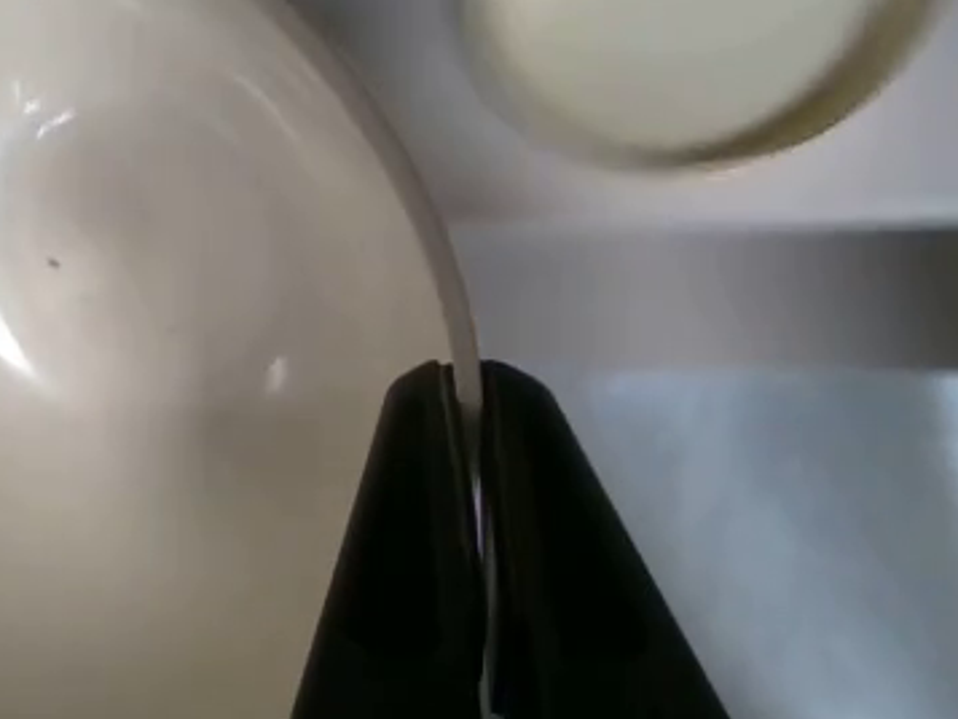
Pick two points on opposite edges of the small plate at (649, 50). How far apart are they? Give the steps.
Real span ~ 14.7 cm
Endpoints: (468, 50), (911, 50)
Span in the image = 911 - 468 = 443 px
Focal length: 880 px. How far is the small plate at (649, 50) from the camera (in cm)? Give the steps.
Depth = focal length * real span / span in the image = 880 * 14.7 / 443 = 29.2 cm
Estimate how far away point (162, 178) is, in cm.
16.2
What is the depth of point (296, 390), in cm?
16.7
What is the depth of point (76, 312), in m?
0.179
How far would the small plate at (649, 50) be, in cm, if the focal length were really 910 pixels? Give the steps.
Depth = focal length * real span / span in the image = 910 * 14.7 / 443 = 30.2 cm
